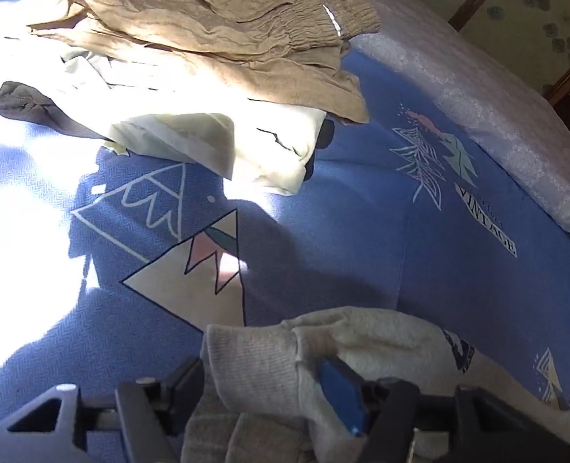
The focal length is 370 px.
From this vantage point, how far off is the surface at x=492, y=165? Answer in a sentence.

Looking through the camera, the surface at x=492, y=165 is about 685 millimetres away.

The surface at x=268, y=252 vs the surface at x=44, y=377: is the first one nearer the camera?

No.

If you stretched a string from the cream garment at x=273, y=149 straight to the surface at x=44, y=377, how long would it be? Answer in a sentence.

From the cream garment at x=273, y=149 to the surface at x=44, y=377 it is 211 millimetres.

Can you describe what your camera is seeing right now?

Folded clothes in tan and white and a loosely laid grey garment rest on a blue printed fabric with mountain and tree designs, with my dark gripper at the bottom edge.

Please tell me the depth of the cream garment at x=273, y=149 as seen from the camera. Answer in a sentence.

From where the picture was taken, the cream garment at x=273, y=149 is about 266 millimetres away.

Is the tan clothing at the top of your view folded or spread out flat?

The tan clothing is folded.

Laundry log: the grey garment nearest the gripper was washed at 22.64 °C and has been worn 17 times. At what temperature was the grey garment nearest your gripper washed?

22.64 °C

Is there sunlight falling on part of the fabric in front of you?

Yes, bright sunlight falls on part of the fabric, mostly on the left.

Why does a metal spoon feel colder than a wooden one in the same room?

Metal conducts heat away from your hand faster than wood does.

